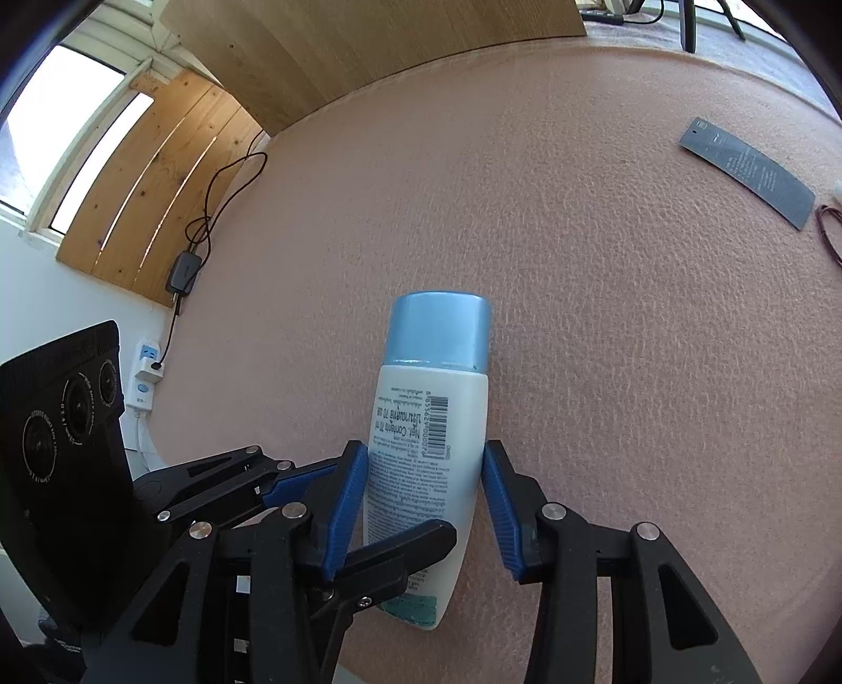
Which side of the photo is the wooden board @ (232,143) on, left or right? left
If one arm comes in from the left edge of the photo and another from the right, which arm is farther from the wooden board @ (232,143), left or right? right
